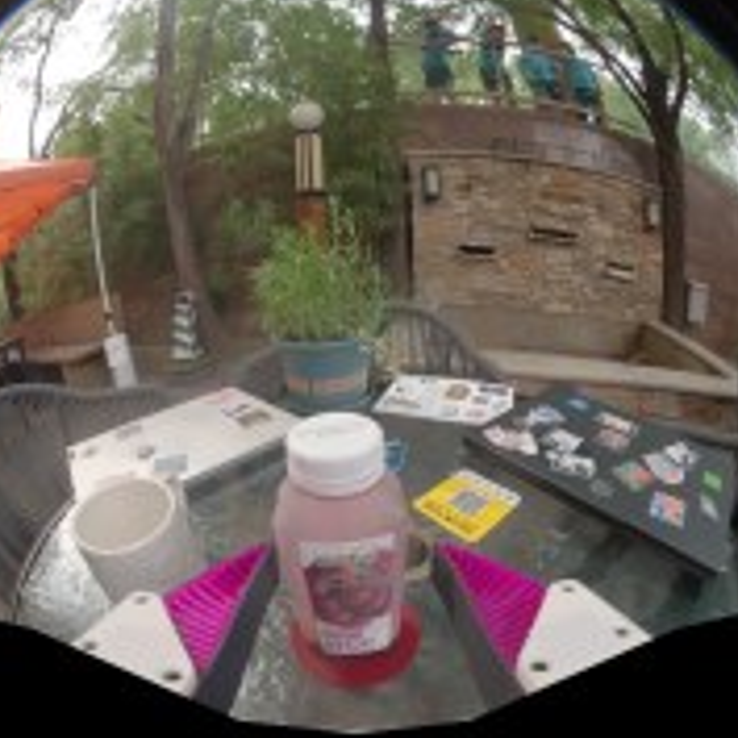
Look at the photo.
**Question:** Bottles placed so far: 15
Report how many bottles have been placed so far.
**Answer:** So far, 15 bottles have been placed.

**Question:** Could you figure out which of the yellow card seen at (469,502) and the spot seen at (181,439) is farther away?
**Answer:** Probably the spot seen at (181,439).

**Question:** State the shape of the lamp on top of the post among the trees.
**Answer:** The lamp is round like a ball.

**Question:** Is the point at (564,523) more distant from the camera than 20 centimeters?
**Answer:** yes

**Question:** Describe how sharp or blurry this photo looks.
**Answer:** Rather blurry and low in detail

**Question:** Camera distance of the white cup seen at (131,531)?
**Answer:** Maybe 22 centimeters.

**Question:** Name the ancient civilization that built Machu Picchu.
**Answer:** Machu Picchu was built by the Inca.

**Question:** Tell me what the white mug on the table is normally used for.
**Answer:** Holding drinks

